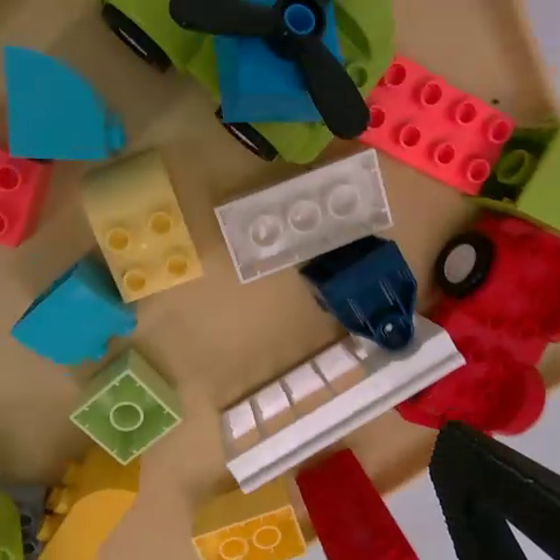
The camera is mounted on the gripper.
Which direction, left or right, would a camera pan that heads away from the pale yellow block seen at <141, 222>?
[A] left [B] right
[B] right
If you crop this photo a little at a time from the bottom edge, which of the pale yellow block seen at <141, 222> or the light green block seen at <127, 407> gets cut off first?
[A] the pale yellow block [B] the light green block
[B] the light green block
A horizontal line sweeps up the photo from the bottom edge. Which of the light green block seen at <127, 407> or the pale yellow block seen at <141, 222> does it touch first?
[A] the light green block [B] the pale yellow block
[A] the light green block
